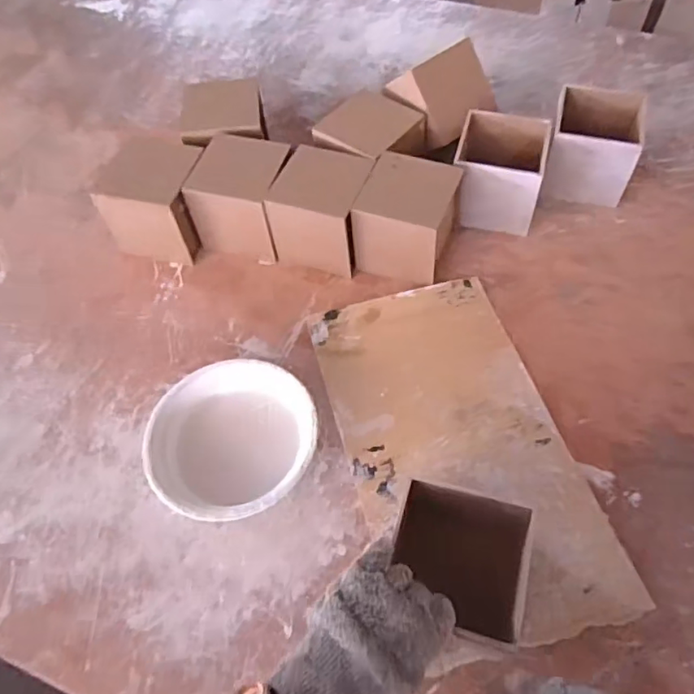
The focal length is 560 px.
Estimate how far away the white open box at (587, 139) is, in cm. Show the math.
Endpoints: (604, 89), (585, 205)
True size ≈ 16.7 cm
Size in the image = sqrt((604 - 585)^2 + (205 - 89)^2) = 118 px
Distance = focal length * true size / size in the image = 560 * 16.7 / 118 = 79.3 cm
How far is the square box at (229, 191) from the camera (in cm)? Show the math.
Endpoints: (242, 136), (226, 255)
True size ≈ 16.0 cm
Size in the image = sqrt((242 - 226)^2 + (255 - 136)^2) = 120 px
Distance = focal length * true size / size in the image = 560 * 16.0 / 120 = 74.7 cm
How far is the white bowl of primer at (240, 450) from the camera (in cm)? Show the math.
Endpoints: (142, 440), (317, 440)
True size ≈ 18.4 cm
Size in the image = 317 - 142 = 175 px
Distance = focal length * true size / size in the image = 560 * 18.4 / 175 = 58.9 cm
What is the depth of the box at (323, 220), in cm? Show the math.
Endpoints: (325, 148), (302, 267)
True size ≈ 15.9 cm
Size in the image = sqrt((325 - 302)^2 + (267 - 148)^2) = 121 px
Distance = focal length * true size / size in the image = 560 * 15.9 / 121 = 73.6 cm
